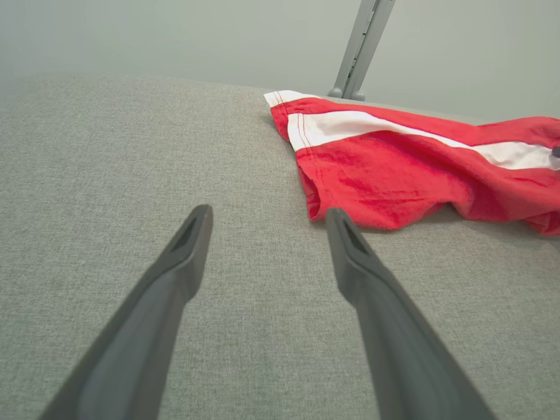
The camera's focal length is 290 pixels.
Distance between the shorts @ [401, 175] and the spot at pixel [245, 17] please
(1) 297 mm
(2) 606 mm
2
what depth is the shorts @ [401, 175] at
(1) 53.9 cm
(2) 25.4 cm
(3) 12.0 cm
2
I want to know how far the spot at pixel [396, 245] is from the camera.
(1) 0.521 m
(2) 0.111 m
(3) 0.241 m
3
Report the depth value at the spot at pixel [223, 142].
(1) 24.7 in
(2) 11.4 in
2
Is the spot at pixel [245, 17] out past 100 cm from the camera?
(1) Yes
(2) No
2
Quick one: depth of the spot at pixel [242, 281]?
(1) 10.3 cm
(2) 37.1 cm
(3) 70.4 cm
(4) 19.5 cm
4
